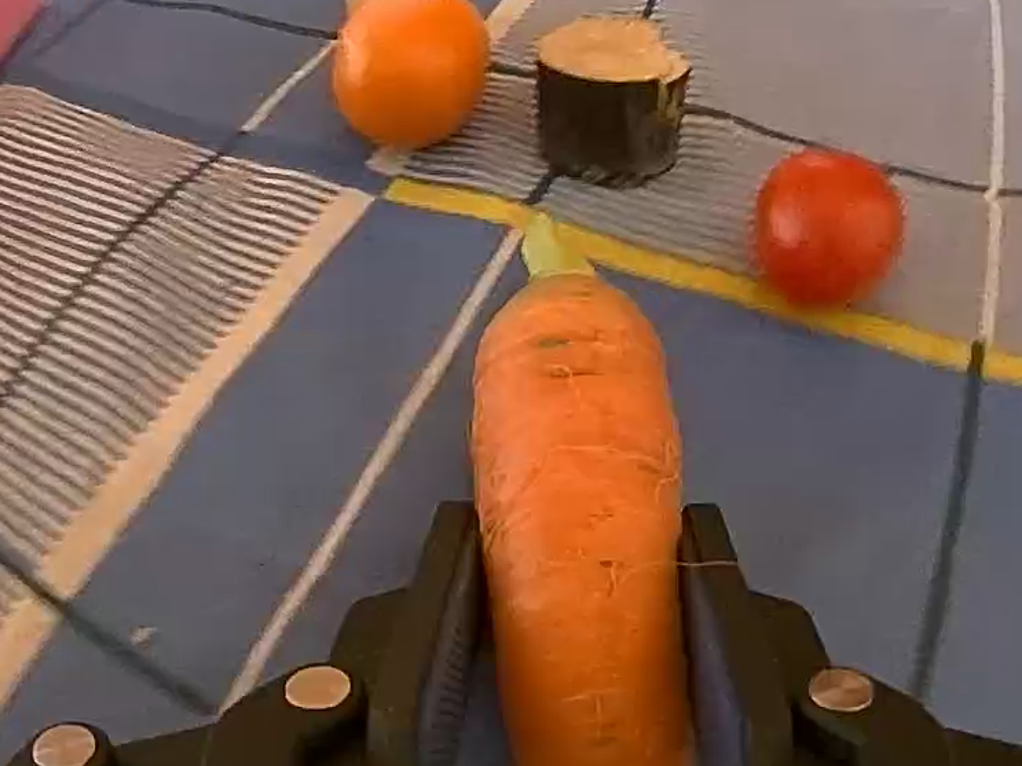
Question: How wide is the glossy red tomato at (827,208), for grasping purposes (inches)? Answer in a sentence.
Answer: I'd say 1.1 inches.

Question: How far does the carrot at (575,432) lie from the point of view of this shot (inches)? Answer in a sentence.
Answer: That's 4.3 inches.

